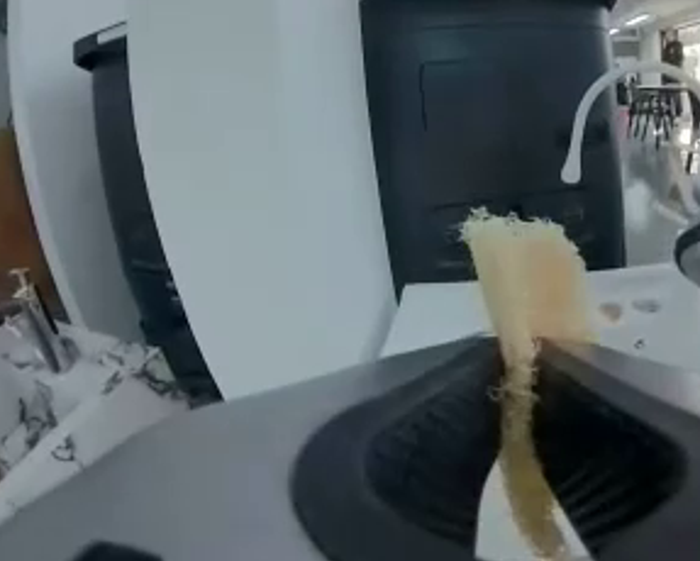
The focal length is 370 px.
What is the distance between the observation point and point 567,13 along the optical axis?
1.468 feet

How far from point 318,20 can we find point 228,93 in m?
0.137

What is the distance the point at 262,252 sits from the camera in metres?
0.447

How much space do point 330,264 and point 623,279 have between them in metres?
0.446

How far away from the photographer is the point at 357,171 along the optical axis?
1.725ft

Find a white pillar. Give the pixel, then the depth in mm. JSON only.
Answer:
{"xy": [271, 18], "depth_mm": 310}

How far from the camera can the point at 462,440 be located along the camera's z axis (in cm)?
9.9

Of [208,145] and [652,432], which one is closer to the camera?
[652,432]

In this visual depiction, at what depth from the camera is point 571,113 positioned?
0.527 meters

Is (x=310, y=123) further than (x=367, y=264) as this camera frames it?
No

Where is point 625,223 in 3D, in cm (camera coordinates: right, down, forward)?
(57.6, -8.9, 63.2)

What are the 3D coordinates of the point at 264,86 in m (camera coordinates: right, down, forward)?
(-0.096, -0.181, 0.346)

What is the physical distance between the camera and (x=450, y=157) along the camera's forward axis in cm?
60.8

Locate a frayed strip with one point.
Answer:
(520,284)

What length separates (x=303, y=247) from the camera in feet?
1.385

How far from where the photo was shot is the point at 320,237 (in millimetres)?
435

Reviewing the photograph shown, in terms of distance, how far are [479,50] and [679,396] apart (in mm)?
628

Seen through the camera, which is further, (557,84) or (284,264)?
(557,84)

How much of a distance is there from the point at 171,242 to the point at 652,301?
0.668 meters
